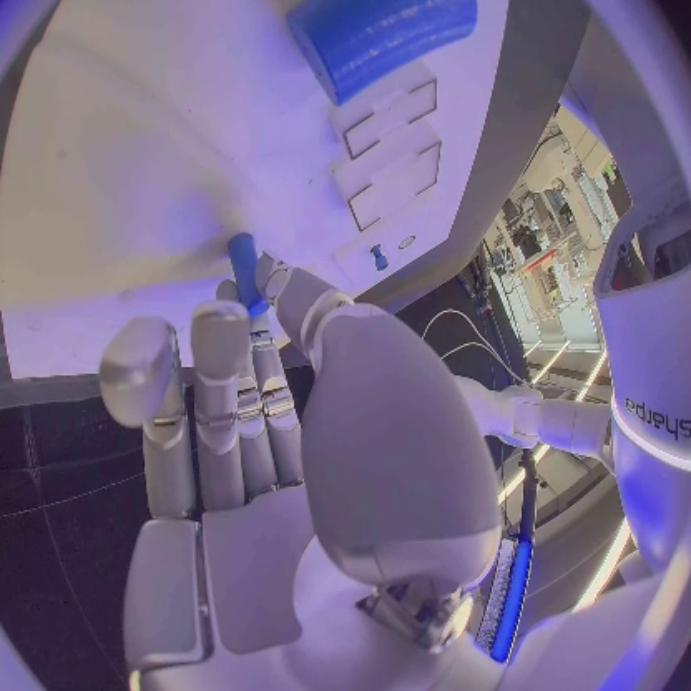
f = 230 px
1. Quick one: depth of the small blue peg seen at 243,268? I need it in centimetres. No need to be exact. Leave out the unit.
11
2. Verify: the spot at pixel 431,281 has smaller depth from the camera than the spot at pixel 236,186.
no
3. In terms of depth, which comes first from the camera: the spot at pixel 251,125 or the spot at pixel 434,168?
spot at pixel 251,125
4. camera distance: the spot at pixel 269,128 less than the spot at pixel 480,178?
yes
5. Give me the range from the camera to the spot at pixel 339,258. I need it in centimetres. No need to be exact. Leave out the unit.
22
